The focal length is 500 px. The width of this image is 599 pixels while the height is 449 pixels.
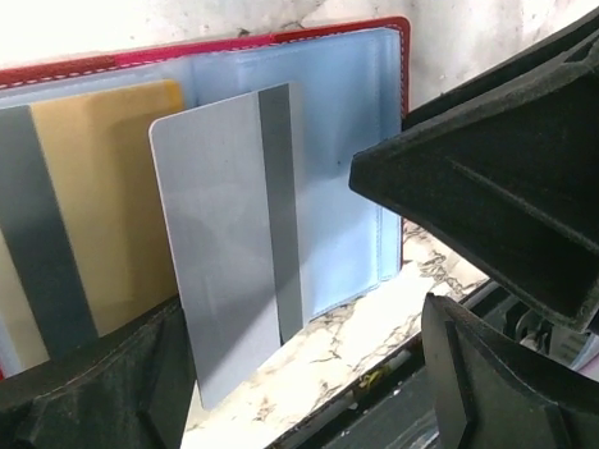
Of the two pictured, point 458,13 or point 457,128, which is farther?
point 458,13

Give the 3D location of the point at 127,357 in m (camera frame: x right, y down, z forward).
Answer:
(-0.033, 0.026, 0.097)

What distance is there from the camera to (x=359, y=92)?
16.4 centimetres

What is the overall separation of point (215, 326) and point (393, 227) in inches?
3.37

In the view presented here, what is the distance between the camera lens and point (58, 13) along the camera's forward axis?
4.57 inches

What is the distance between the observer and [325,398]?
227mm

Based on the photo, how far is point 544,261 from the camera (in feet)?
0.423

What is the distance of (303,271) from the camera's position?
0.555 ft

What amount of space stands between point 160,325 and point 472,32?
16.4cm

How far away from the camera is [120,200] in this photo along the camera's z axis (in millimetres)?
136

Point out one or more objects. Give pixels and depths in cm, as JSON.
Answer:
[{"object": "tan card", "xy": [87, 198], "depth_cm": 13.2}, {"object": "grey-blue card", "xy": [222, 250], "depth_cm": 13.6}]

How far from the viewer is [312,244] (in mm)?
169

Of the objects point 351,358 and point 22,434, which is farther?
point 351,358

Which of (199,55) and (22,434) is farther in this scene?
(199,55)

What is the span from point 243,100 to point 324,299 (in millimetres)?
84

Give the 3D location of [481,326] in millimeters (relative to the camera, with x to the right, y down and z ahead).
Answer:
(41, 23, 110)

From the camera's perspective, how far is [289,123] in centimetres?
14.8

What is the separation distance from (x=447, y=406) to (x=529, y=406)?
0.054m
